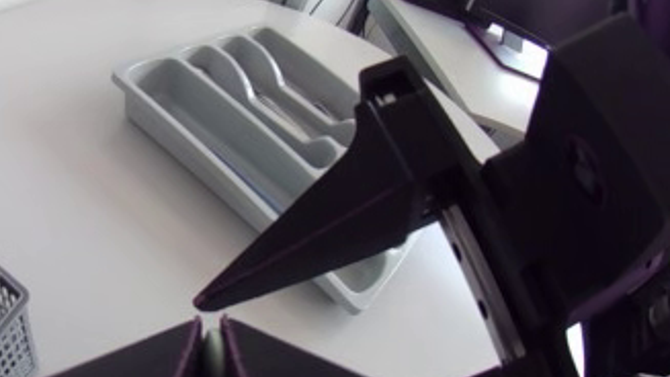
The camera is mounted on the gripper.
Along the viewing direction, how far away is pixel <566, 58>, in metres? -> 0.088 metres
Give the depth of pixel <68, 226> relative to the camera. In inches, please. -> 14.5 inches
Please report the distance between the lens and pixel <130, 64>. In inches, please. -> 18.3 inches
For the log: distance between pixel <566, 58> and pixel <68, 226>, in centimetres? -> 40.7 centimetres
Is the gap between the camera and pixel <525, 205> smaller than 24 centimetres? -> Yes
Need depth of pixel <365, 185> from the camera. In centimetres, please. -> 13.5 centimetres
